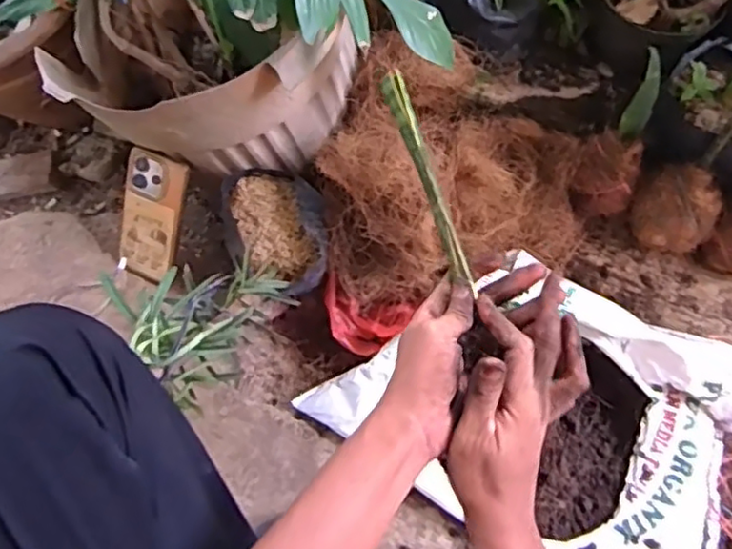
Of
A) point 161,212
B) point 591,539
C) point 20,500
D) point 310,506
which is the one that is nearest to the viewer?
point 20,500

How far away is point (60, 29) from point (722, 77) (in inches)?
30.28

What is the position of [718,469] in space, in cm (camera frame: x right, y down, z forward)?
(37.3, 20.0, 74.1)

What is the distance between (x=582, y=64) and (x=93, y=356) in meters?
0.68

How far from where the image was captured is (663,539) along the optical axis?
27.21 inches

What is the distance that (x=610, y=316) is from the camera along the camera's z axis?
0.70m

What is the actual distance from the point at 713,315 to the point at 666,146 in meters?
0.20

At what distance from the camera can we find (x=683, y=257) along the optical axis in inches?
31.27

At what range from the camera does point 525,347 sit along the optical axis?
0.47 m

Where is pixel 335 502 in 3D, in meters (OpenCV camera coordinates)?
(-0.020, 0.141, 0.436)

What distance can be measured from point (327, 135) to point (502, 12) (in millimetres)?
260

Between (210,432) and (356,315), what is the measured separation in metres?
0.20

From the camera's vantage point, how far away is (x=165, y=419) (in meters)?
0.47

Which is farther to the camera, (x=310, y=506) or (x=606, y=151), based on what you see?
(x=606, y=151)

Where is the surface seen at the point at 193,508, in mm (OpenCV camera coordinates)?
(-117, 153, 458)

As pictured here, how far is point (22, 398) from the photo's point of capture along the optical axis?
1.198ft

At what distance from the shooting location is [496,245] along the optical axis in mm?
753

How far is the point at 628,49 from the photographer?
80.3cm

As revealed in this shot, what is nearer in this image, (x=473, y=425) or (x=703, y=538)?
(x=473, y=425)

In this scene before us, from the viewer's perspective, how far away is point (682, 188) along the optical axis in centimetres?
72.0

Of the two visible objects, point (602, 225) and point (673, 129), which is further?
point (602, 225)

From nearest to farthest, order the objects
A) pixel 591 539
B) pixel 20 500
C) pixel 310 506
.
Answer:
1. pixel 20 500
2. pixel 310 506
3. pixel 591 539

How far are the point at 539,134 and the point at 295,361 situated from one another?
1.324 feet
